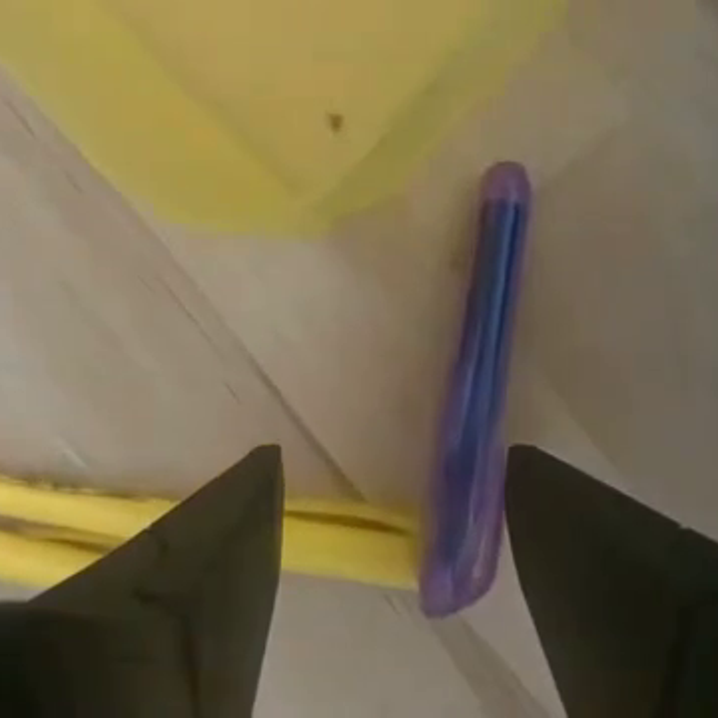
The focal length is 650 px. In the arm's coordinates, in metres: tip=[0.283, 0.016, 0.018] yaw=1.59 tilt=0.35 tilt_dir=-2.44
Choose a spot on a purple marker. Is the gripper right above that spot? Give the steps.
Purple marker: pixel (467, 489)
Spot straight below the gripper: (420, 434)
Gap right in the picture ≈ 0.011 m
Gap up in the picture ≈ -0.009 m
Picture right, in the arm's axes = (cos(yaw), sin(yaw)) = (cos(1.59), sin(1.59)) = (-0.019, 1.000)
Picture up, in the arm's axes = (-sin(yaw), cos(yaw)) = (-1.000, -0.019)
Move = gap right × picture right + gap up × picture up = 0.011 × (-0.019, 1.000) + (-0.009) × (-1.000, -0.019) = (0.009, 0.011) m
Target = tip + move = (0.283, 0.016) + (0.009, 0.011) = (0.292, 0.027) m
Distance to move = √(0.009² + 0.011²) = 0.014 m
Lined up (within 0.02 m)? 0.014 < 0.02, so yes
